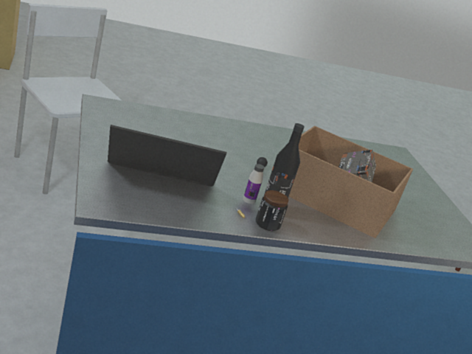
> Give an estimate of the distance between the point at (367, 218) and the laptop near (164, 155). Tell me briefly.
They're about 0.68 m apart.
> Find the depth of the point at (176, 45). Tell me briefly.
Maybe 6.02 m.
> Along the viewing direction, how far away is the bottle near (254, 184)? Tell me briefly.
Around 2.05 m.
> Give me the range from the camera to the jar near (272, 210). Tell me briefly.
It's 1.93 m away.
